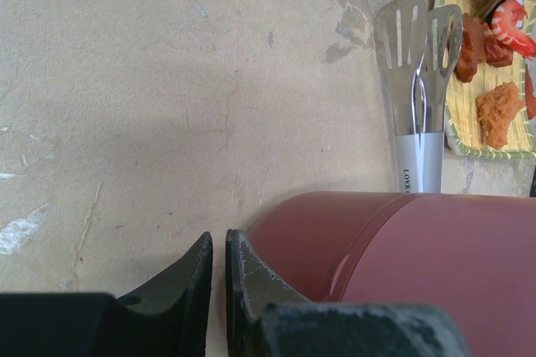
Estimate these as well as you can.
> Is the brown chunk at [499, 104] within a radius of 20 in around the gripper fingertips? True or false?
true
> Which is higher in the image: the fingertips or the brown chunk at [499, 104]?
the brown chunk at [499, 104]
